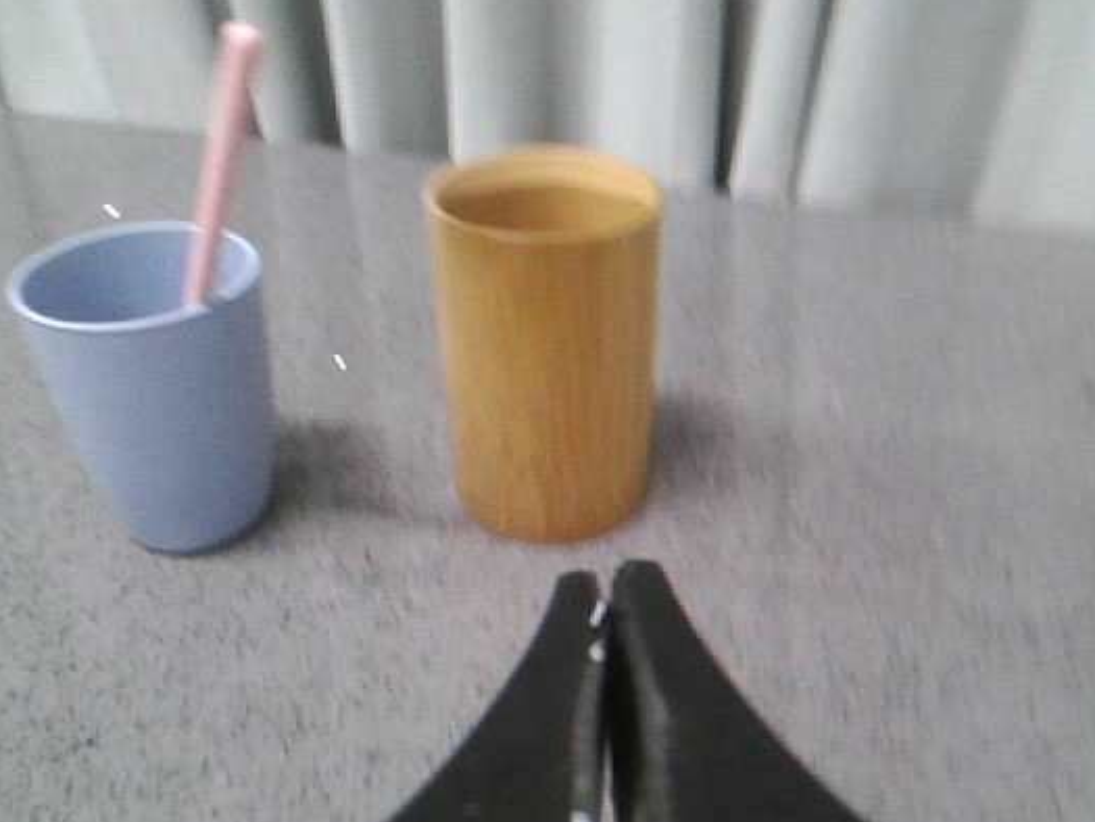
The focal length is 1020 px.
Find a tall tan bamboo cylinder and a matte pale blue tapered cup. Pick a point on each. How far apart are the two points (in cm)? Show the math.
Tall tan bamboo cylinder: pixel (532, 424), depth ≈ 35.9 cm
Matte pale blue tapered cup: pixel (157, 382), depth ≈ 33.2 cm
Offset in the image plane ≈ 11.9 cm
Depth offset = 35.9 - 33.2 = 2.7 cm
Total distance = sqrt(offset in the image plane^2 + depth offset^2) = sqrt(11.9^2 + 2.7^2) = 12.2 cm
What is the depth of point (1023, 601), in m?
0.375
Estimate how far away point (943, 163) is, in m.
0.682
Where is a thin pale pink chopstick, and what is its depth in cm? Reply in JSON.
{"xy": [240, 38], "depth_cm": 25.5}
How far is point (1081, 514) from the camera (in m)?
0.418
